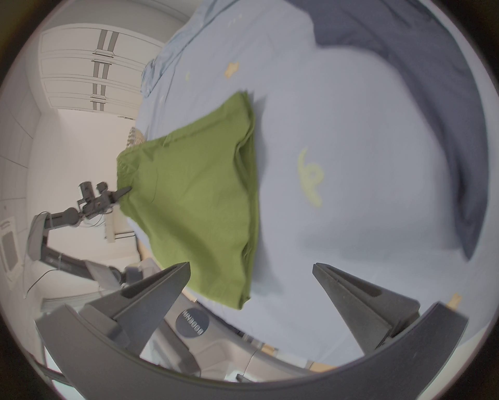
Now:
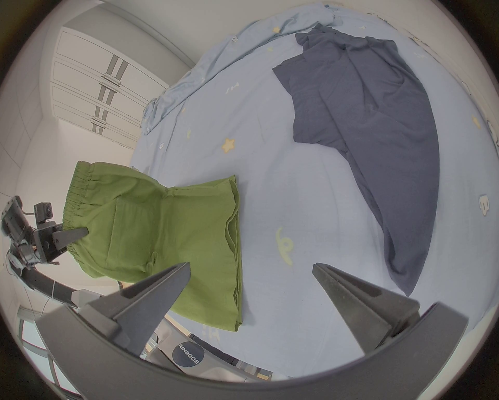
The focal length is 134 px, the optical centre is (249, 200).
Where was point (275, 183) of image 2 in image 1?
[296, 91]
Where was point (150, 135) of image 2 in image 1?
[151, 95]
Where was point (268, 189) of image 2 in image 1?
[286, 99]
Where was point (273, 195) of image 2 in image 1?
[295, 105]
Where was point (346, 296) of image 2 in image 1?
on the gripper
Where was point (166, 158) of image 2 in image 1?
[165, 109]
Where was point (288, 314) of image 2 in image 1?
[316, 280]
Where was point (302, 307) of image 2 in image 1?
hidden
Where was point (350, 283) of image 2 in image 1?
on the gripper
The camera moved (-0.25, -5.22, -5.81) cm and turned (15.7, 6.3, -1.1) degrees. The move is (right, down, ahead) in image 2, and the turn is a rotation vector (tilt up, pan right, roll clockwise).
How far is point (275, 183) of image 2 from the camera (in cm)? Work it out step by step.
In image 1: (296, 91)
Lens distortion: too large to triangulate
Estimated depth ≈ 20.3 cm
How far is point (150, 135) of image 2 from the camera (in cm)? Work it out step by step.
In image 1: (151, 95)
Lens distortion: too large to triangulate
Estimated depth ≈ 74.2 cm
